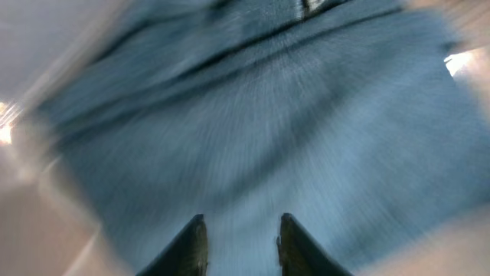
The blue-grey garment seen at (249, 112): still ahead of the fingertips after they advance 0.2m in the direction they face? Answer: No
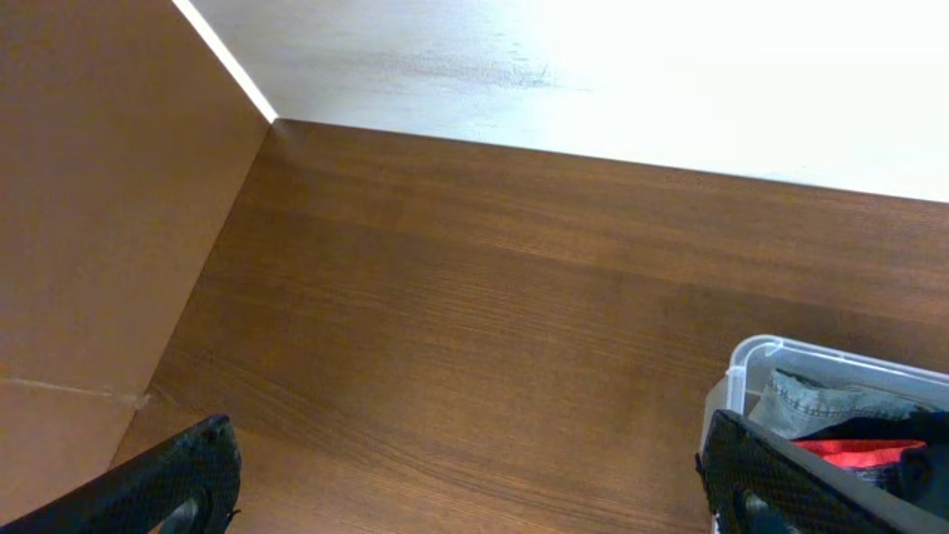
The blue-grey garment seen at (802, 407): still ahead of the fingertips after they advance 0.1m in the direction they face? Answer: Yes
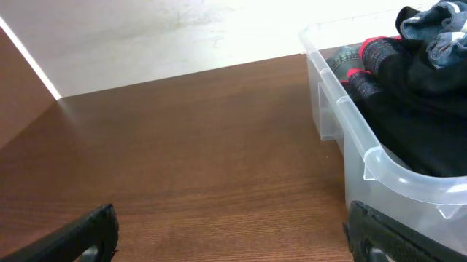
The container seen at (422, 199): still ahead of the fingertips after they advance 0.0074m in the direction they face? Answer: Yes
